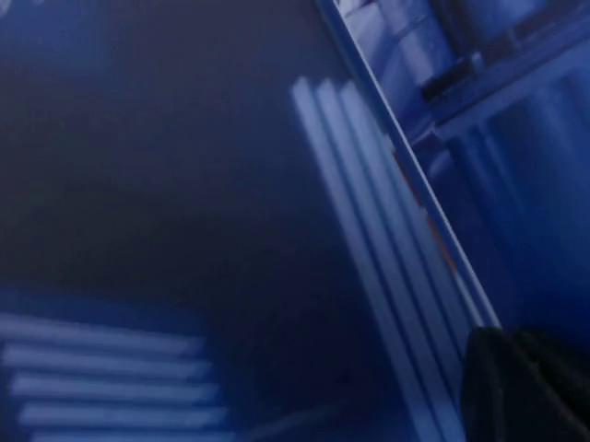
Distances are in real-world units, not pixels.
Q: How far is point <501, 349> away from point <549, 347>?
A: 0.9cm
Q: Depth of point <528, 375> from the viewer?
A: 8.9cm
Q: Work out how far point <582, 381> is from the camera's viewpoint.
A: 8.8cm
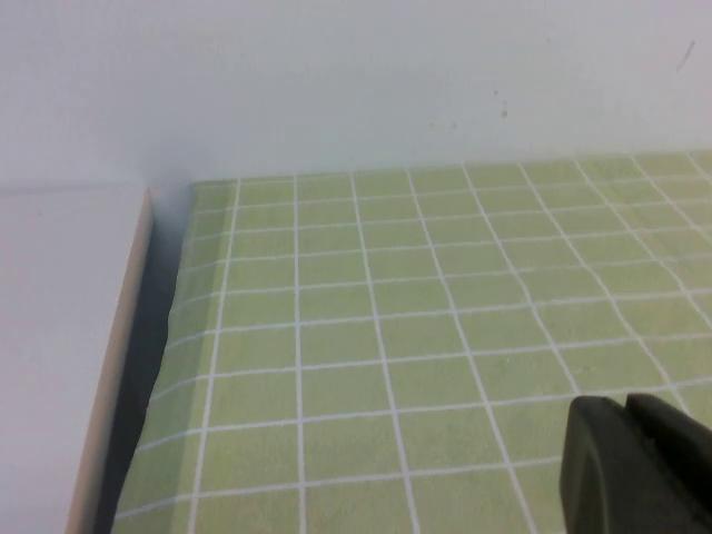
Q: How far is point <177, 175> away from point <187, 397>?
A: 28.8cm
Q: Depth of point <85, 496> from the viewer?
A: 34.1cm
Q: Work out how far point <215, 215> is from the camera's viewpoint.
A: 56.6cm
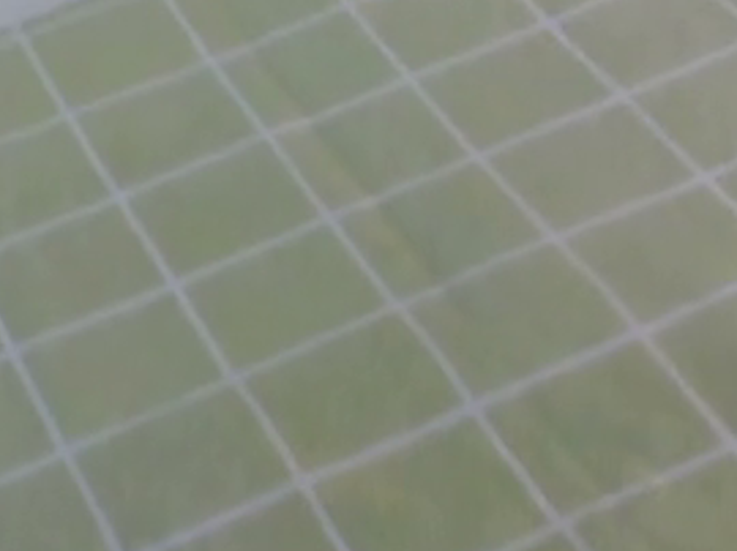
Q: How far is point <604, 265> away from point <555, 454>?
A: 6.9cm
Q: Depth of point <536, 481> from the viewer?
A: 42.8cm
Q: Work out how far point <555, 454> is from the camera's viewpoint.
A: 43.4cm
